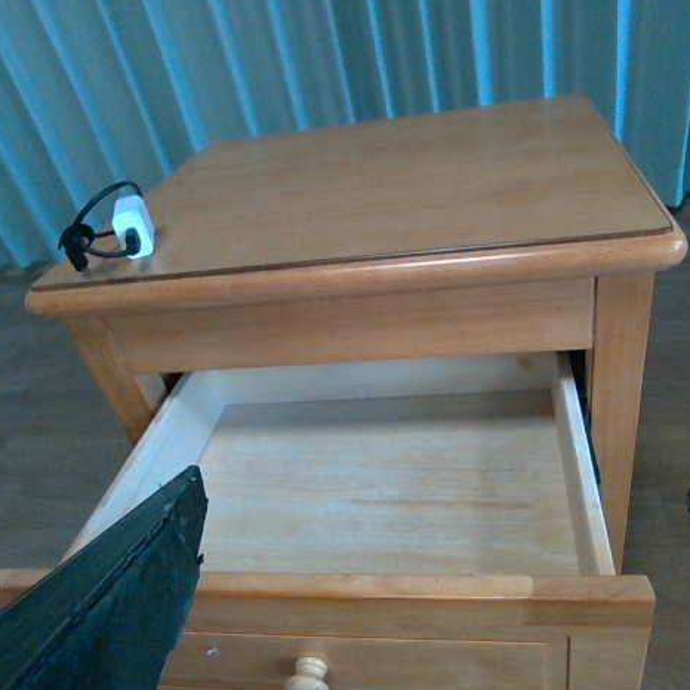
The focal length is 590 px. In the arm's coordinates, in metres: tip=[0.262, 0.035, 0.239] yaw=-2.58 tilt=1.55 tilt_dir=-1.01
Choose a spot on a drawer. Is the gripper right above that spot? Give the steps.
Drawer: pixel (404, 533)
Spot straight below the gripper: below the image
Gap right in the image: about -0.043 m
Gap up in the image: about 0.232 m
Image right, in the arm's axes = (cos(yaw), sin(yaw)) = (cos(-2.58), sin(-2.58)) = (-0.846, -0.533)
Image up, in the arm's axes = (-sin(yaw), cos(yaw)) = (0.533, -0.846)
Move = gap right * image right + gap up * image up = -0.043 * (-0.846, -0.533) + 0.232 * (0.533, -0.846) = (0.160, -0.173) m
New position = tip + move = (0.262, 0.035) + (0.160, -0.173) = (0.422, -0.138) m
Distance to move = sqrt(0.160^2 + (-0.173)^2) = 0.236 m
Lined up (within 0.02 m)? 0.236 >= 0.02, so no
